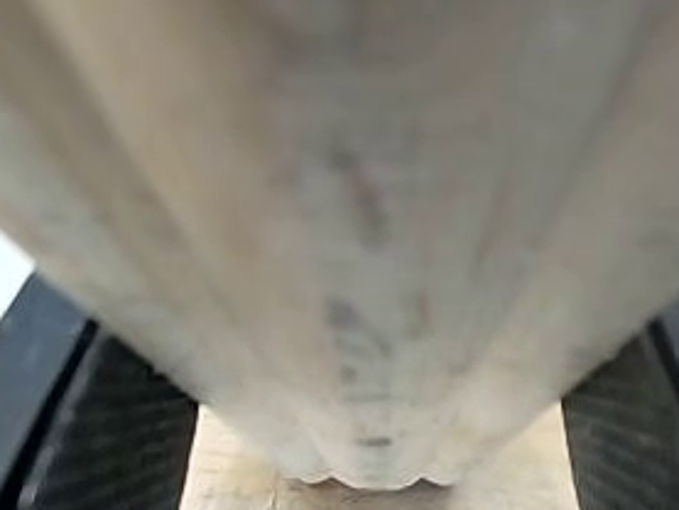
Is the camera more than 0.076 metres away from point (x=334, y=170)? no
Who is nearer to the camera, point (x=140, y=501) or point (x=234, y=91)? point (x=234, y=91)
I want to know how far point (x=163, y=508) is from the camera. Answer in meters. 0.079
Point (x=45, y=418) — depth, in meters? 0.063
So how far away from us is point (x=530, y=395) in this picture, in meters? 0.077
If I'm looking through this camera, how far away is point (x=238, y=364), in meters? 0.070
